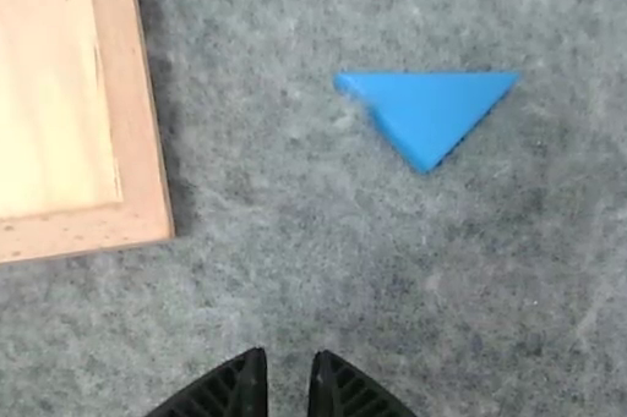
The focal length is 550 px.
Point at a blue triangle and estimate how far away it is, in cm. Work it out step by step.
Position in the image: (423, 111)
Edges: (426, 73), (426, 170)
Size in pixels = 170 − 73 = 97 px
Actual size ≈ 2.5 cm
Depth = focal length × actual size ÷ size in pixels = 550 × 2.5 ÷ 97 = 14.2 cm
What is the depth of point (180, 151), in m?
0.143
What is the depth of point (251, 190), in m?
0.145
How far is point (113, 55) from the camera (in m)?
0.135
